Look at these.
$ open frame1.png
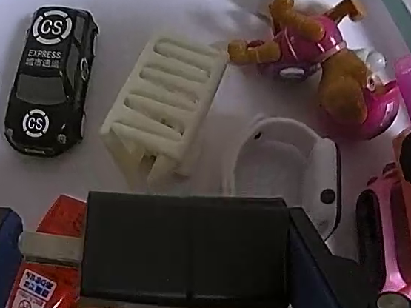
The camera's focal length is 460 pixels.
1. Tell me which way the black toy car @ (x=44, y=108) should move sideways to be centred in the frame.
Right
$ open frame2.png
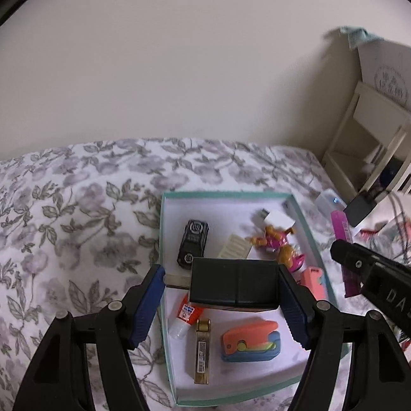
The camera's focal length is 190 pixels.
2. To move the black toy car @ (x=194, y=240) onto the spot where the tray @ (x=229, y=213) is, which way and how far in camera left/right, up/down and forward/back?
Right: 0.050 meters, up: 0.037 meters, forward: 0.074 meters
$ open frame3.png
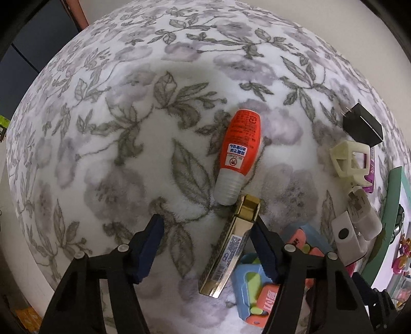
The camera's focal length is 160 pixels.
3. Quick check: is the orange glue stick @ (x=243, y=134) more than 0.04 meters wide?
No
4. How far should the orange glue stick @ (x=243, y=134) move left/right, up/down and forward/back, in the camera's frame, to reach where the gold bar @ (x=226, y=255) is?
Left: 0.014 meters, down: 0.084 meters, back: 0.015 meters
